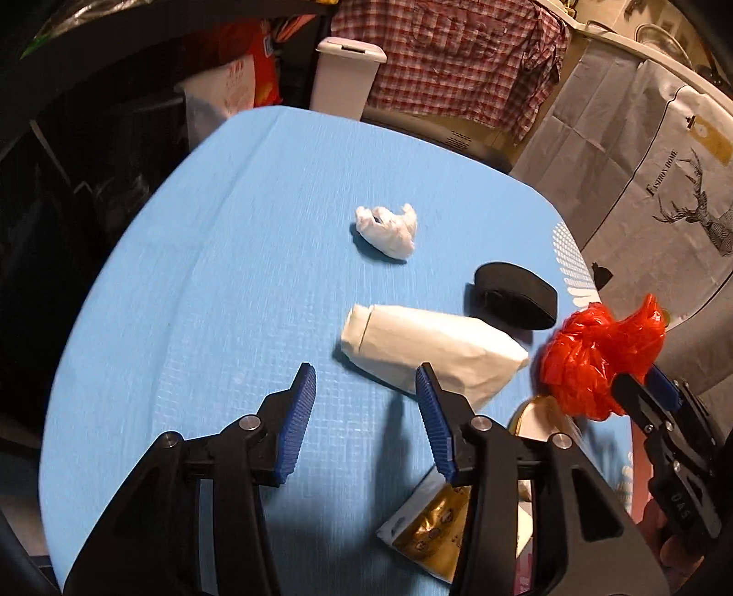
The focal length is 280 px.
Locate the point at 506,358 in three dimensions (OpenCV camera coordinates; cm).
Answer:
(6.7, 2.9, 12.1)

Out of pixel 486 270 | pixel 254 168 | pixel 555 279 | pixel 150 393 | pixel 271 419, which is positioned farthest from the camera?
pixel 555 279

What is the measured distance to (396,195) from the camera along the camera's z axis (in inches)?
9.00

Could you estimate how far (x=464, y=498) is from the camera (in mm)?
94

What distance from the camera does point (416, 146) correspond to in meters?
0.295

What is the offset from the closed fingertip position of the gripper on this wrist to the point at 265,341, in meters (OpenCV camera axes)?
(-0.052, -0.013, 0.005)

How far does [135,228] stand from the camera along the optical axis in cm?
14.3

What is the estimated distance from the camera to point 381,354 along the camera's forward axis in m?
0.128

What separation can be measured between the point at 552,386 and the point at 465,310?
8.4 centimetres

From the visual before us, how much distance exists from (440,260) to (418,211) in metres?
0.051

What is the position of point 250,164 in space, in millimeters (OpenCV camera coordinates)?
(-98, -112, 202)

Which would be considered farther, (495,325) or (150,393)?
(495,325)

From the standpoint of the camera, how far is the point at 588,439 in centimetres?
15.6

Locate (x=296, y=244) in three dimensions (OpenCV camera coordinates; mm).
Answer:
(-45, -34, 172)

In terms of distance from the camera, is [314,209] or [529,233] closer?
[314,209]

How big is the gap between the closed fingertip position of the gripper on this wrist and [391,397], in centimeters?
2.3

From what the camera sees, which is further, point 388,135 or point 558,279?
point 388,135

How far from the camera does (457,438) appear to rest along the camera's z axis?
0.071 metres

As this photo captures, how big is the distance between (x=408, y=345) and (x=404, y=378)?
0.020m

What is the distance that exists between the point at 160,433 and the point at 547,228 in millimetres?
411

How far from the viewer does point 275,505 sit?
3.78 inches

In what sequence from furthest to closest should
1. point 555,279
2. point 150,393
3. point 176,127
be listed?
1. point 176,127
2. point 555,279
3. point 150,393

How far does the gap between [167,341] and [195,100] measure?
34.2cm

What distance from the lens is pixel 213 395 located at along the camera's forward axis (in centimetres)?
11.3

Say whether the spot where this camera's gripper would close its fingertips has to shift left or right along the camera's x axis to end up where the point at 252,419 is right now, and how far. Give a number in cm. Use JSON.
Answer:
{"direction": "left", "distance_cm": 3.4}

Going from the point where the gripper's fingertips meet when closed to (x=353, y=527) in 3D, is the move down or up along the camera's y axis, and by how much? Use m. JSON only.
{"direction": "down", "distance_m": 0.071}

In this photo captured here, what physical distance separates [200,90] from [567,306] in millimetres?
511
